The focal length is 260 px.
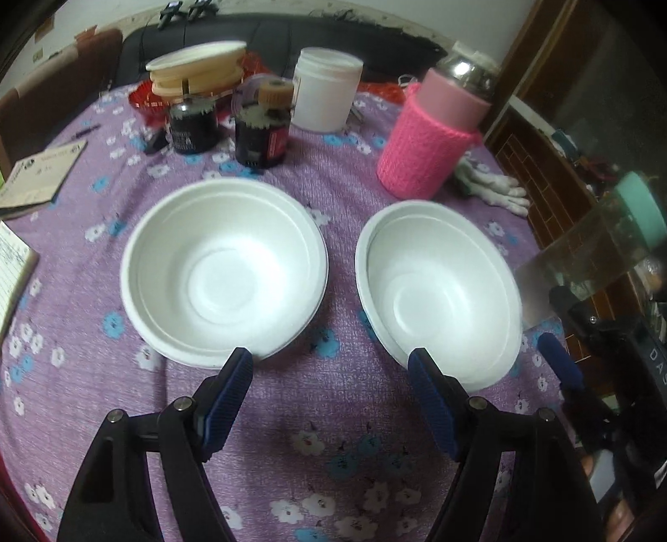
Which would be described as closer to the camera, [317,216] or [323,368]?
[323,368]

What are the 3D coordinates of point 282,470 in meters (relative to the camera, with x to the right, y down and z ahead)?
(-0.032, 0.125, 0.125)

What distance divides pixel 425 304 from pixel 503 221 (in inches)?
8.59

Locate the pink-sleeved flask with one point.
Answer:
(425, 153)

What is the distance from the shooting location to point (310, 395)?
15.6cm

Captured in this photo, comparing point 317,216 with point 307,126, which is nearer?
point 317,216

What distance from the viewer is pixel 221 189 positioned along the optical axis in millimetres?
171

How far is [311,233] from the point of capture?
0.560 ft

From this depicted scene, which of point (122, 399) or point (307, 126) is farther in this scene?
point (307, 126)

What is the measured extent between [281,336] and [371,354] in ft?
0.262

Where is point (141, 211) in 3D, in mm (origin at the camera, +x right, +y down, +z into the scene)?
(-180, -58, 190)

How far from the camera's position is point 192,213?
16.6 cm

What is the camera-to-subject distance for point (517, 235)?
304mm

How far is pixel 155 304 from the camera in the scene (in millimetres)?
134

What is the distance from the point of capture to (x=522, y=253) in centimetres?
28.7

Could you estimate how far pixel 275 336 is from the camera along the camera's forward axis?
13.1 centimetres

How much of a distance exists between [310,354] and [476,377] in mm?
116

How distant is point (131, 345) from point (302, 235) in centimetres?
14.9
